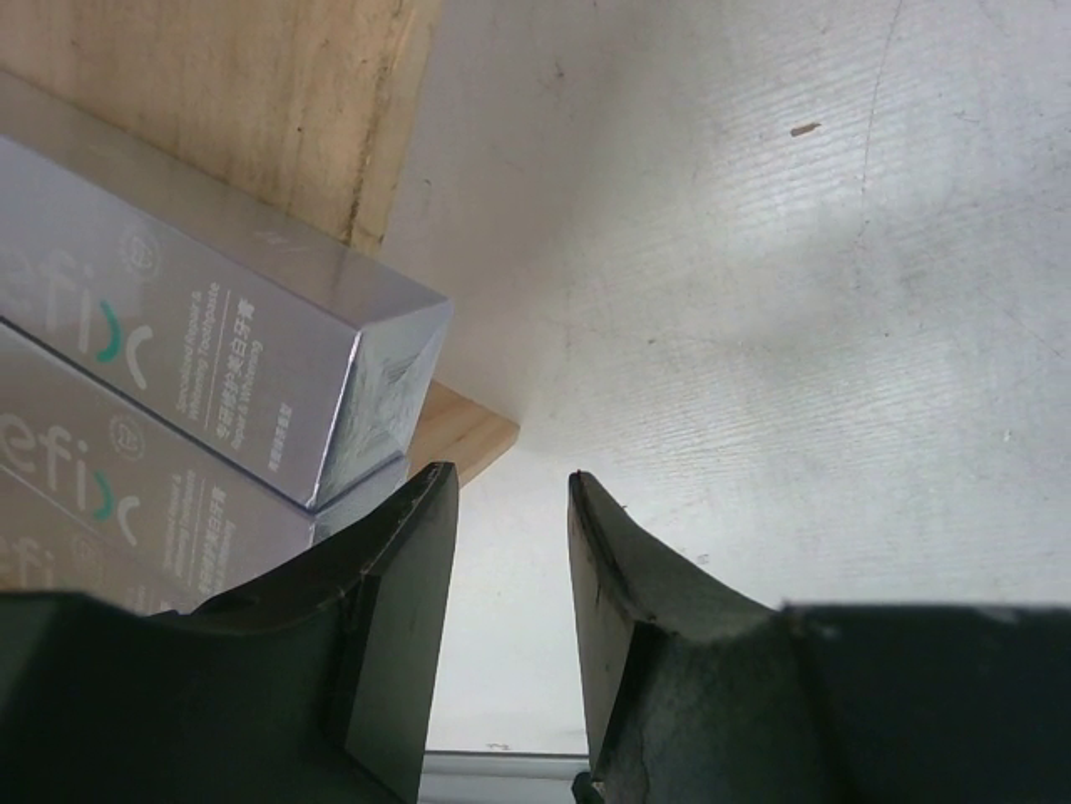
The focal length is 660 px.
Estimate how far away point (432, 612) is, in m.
0.121
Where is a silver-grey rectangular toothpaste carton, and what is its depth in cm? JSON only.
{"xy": [273, 342], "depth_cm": 13.0}
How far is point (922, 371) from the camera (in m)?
0.309
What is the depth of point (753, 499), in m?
0.359
